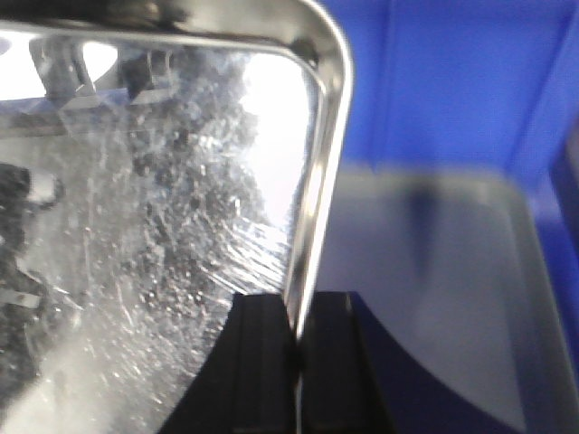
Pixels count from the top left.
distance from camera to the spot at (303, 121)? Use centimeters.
15.1 centimeters
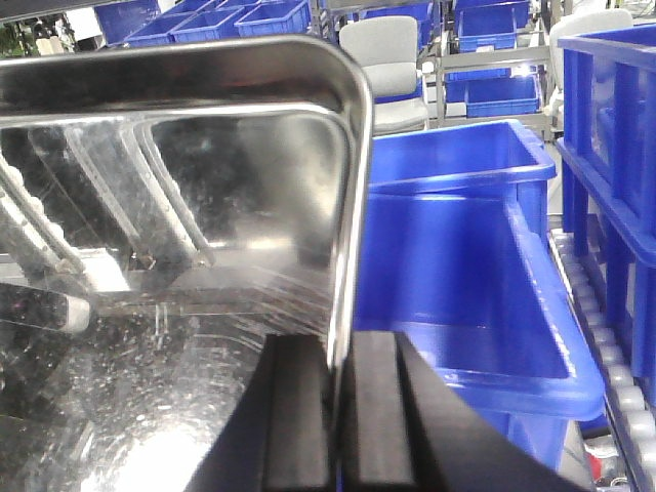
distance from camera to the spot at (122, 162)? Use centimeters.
24.3 centimeters
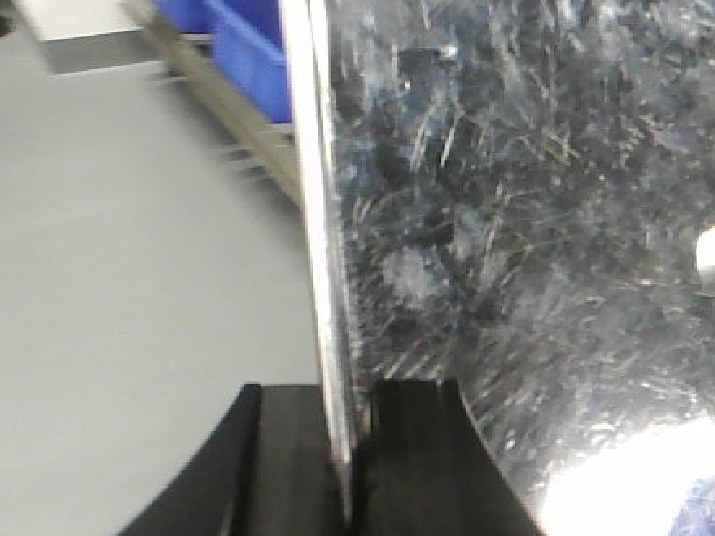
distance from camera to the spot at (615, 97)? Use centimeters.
18.4 centimeters
